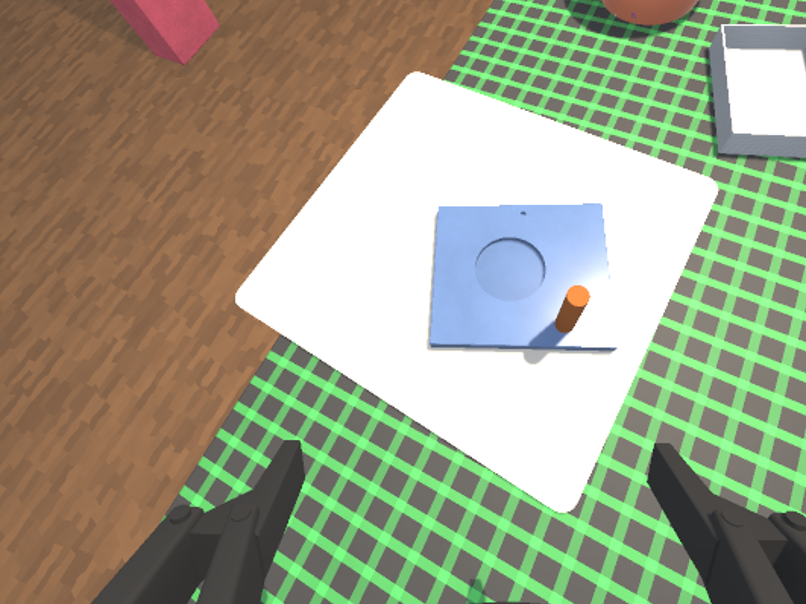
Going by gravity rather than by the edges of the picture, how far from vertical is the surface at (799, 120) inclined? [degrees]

90

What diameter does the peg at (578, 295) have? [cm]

1.4

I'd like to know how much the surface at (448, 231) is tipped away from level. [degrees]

0

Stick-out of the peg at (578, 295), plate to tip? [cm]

5.8

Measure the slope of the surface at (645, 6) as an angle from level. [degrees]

76

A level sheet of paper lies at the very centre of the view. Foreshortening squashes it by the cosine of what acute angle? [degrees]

23

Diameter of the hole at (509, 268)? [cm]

5.3

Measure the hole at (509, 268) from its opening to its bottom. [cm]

0.5

